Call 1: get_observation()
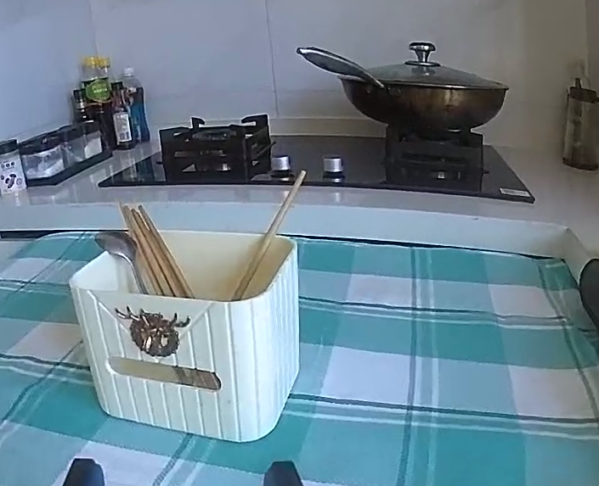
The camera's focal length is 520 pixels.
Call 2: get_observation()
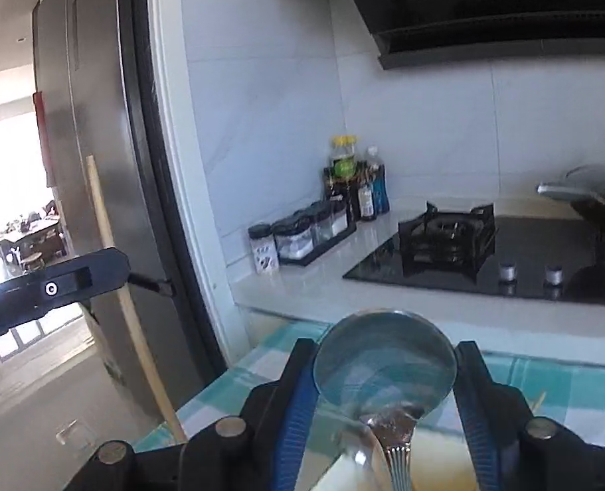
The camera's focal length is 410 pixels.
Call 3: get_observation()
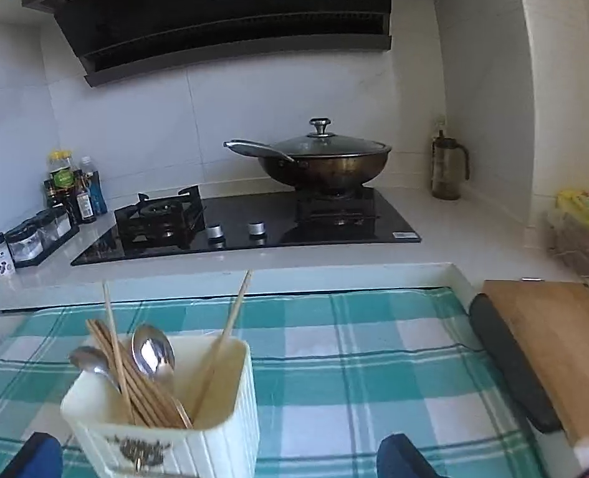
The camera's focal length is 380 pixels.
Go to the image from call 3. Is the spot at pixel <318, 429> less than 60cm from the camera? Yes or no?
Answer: Yes.
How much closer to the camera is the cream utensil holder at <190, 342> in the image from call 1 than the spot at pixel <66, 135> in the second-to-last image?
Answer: 87.0cm.
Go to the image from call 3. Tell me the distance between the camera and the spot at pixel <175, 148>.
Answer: 114.2cm.
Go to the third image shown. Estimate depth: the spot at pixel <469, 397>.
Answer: 41.6cm.
